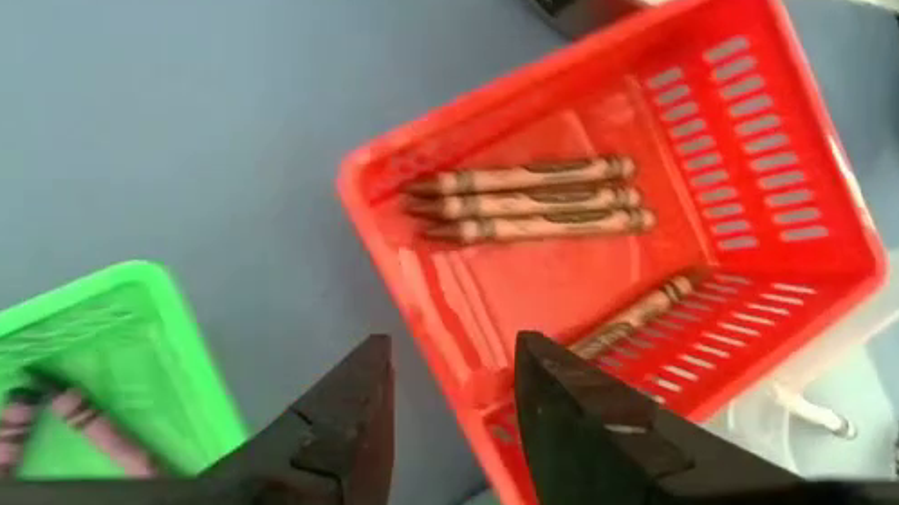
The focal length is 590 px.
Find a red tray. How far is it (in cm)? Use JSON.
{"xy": [724, 119], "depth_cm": 20.9}
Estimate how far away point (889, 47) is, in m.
0.266
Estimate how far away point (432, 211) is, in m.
0.201
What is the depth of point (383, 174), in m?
0.169
